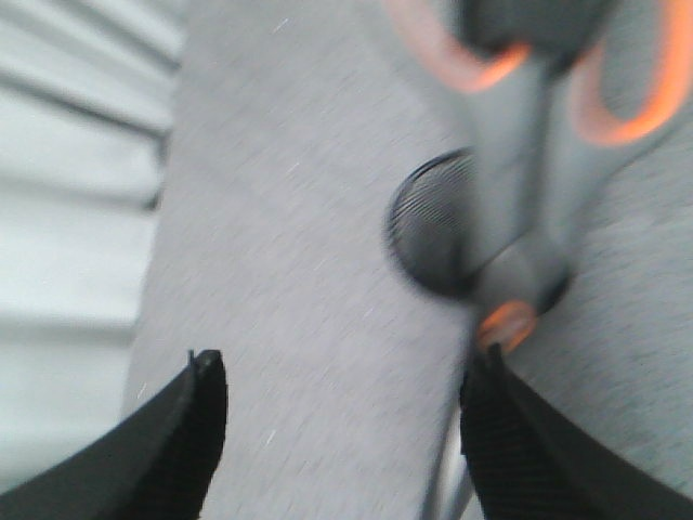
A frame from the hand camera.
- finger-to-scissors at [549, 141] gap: 13.7 cm
